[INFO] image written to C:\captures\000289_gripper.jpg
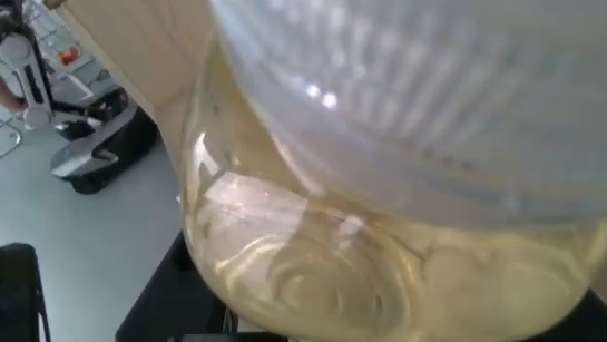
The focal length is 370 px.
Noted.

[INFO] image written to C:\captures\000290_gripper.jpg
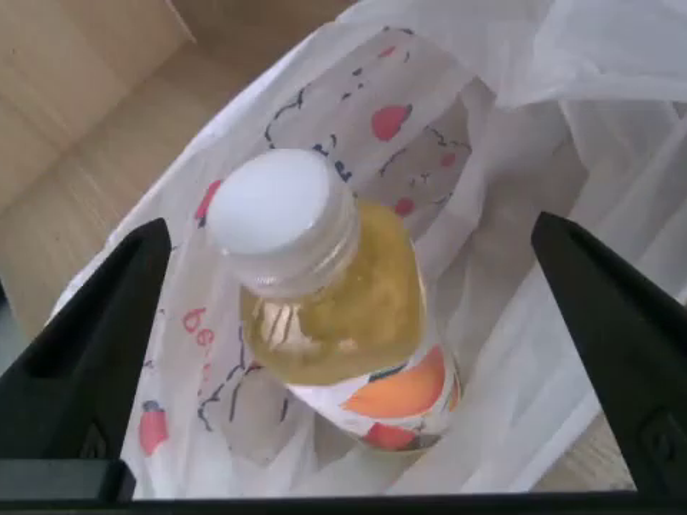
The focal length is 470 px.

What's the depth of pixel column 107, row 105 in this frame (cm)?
53 cm.

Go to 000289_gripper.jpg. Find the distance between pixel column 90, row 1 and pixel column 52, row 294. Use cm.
134 cm.

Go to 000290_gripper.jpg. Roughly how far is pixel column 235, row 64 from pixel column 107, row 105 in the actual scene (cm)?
17 cm.

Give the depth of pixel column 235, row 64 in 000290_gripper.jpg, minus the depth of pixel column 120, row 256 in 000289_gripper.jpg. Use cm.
-105 cm.

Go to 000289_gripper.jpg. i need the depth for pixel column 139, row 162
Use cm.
190 cm.

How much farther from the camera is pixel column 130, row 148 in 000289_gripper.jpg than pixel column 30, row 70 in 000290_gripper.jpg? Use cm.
135 cm.

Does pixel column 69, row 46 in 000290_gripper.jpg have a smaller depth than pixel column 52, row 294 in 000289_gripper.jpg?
Yes.

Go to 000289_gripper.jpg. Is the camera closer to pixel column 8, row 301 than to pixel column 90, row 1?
Yes.

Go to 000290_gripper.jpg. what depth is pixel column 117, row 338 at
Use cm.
9 cm.

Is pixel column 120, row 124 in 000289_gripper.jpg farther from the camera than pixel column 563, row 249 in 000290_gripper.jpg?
Yes.

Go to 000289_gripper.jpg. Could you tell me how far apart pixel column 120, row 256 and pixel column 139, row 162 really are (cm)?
55 cm.

